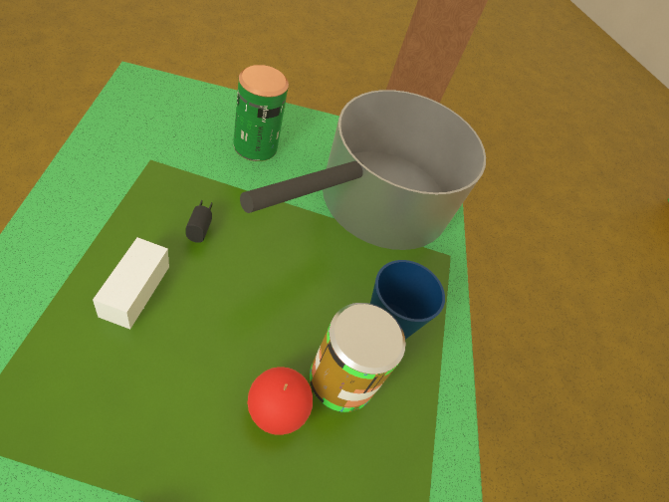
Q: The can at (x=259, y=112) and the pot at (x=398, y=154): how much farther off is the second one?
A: 14.1 cm
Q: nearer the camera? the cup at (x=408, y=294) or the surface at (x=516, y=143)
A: the cup at (x=408, y=294)
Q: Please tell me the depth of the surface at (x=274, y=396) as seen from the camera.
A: 46.1 cm
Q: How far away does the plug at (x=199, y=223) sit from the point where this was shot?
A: 59.2 cm
